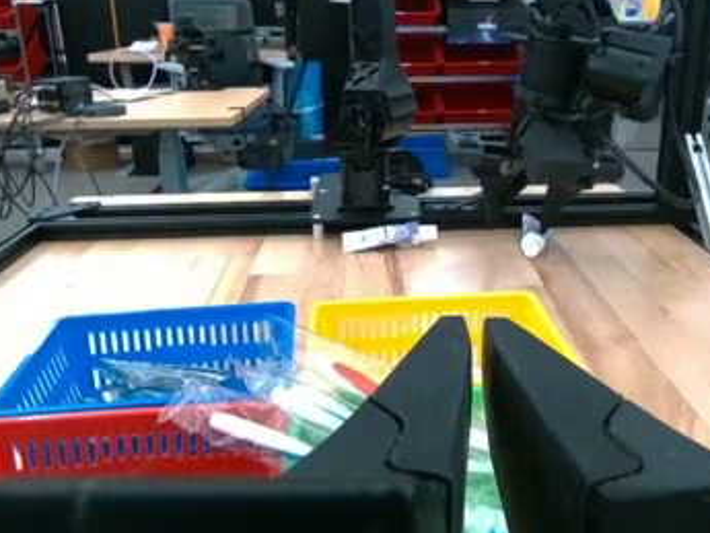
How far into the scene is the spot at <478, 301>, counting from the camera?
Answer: about 44.3 centimetres
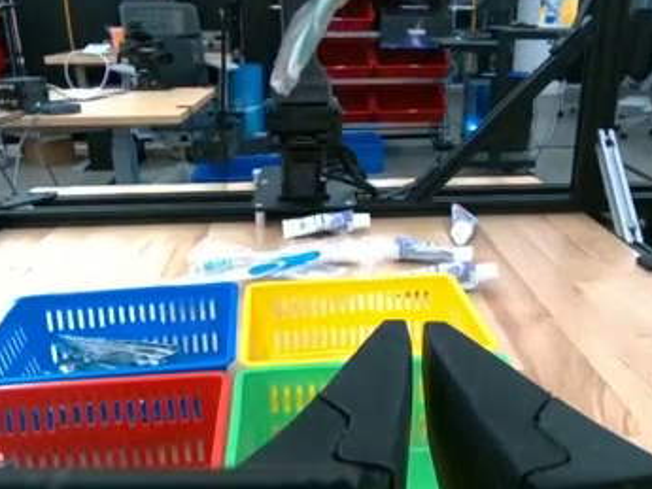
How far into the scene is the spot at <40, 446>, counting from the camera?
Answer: about 33.0 centimetres
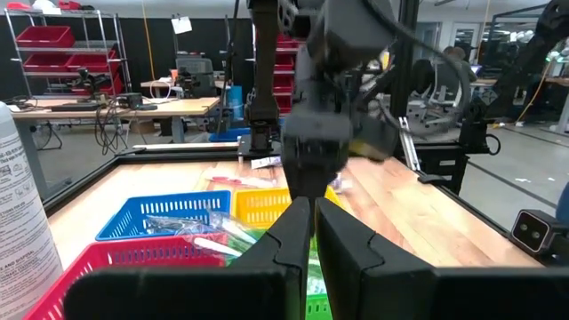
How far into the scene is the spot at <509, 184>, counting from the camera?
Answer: about 261.3 centimetres
